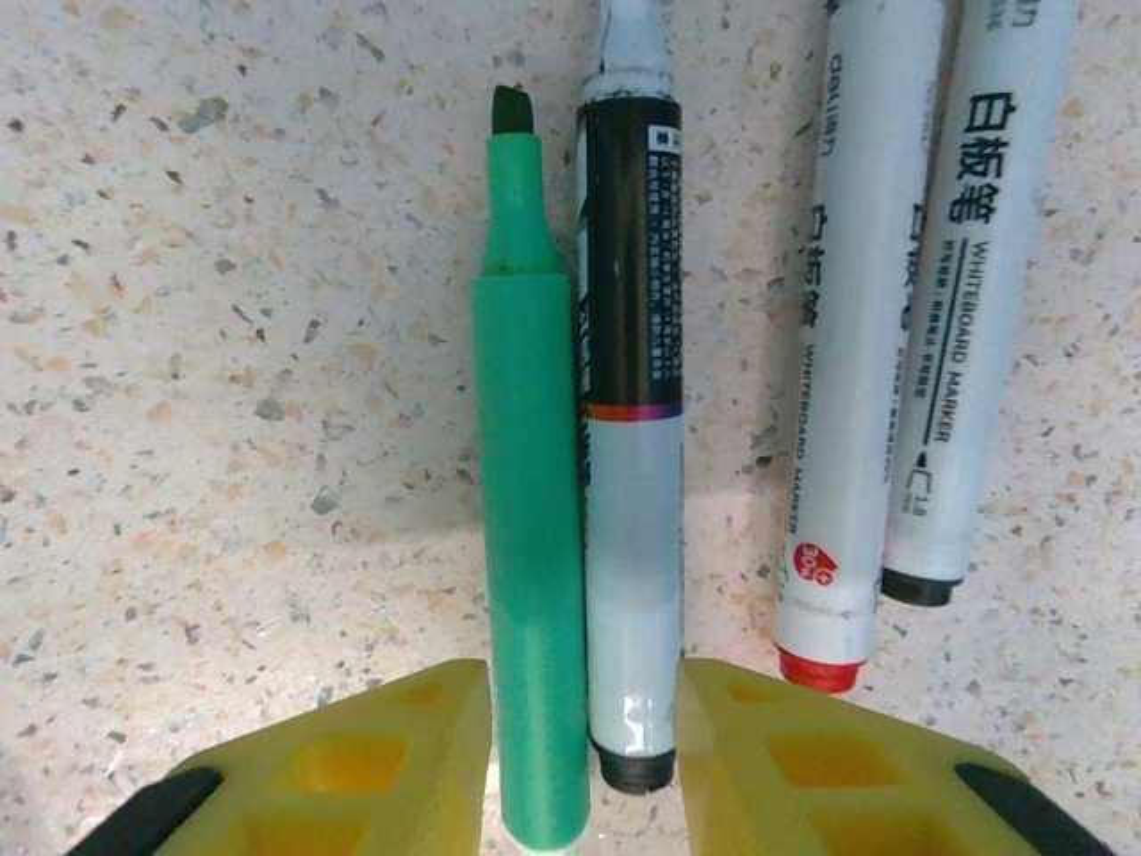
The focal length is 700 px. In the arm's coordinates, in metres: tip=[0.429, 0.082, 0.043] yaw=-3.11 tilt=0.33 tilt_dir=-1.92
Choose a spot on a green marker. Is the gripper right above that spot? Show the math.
Green marker: at (533, 535)
Where the gripper would land: (569, 641)
Offset right in the picture ≈ -0.005 m
Offset up in the picture ≈ 0.018 m
Picture right, in the arm's axes = (cos(yaw), sin(yaw)) = (cos(-3.11), sin(-3.11)) = (-1.000, -0.032)
Picture up, in the arm's axes = (-sin(yaw), cos(yaw)) = (0.032, -1.000)
Move = offset right × picture right + offset up × picture up = -0.005 × (-1.000, -0.032) + 0.018 × (0.032, -1.000) = (0.006, -0.018) m
New position = tip + move = (0.429, 0.082) + (0.006, -0.018) = (0.435, 0.064) m
Length of the move = √(0.006² + (-0.018)²) = 0.019 m
Lined up (within 0.02 m)? 0.019 < 0.02, so yes
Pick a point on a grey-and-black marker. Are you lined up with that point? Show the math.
Grey-and-black marker: at (633, 535)
Where the gripper would land: (569, 641)
Offset right in the picture ≈ 0.010 m
Offset up in the picture ≈ 0.018 m
Picture right, in the arm's axes = (cos(yaw), sin(yaw)) = (cos(-3.11), sin(-3.11)) = (-1.000, -0.032)
Picture up, in the arm's axes = (-sin(yaw), cos(yaw)) = (0.032, -1.000)
Move = offset right × picture right + offset up × picture up = 0.010 × (-1.000, -0.032) + 0.018 × (0.032, -1.000) = (-0.009, -0.018) m
New position = tip + move = (0.429, 0.082) + (-0.009, -0.018) = (0.420, 0.064) m
Length of the move = √((-0.009)² + (-0.018)²) = 0.02012 m
Lined up (within 0.02 m)? 0.02012 ≥ 0.02, so no
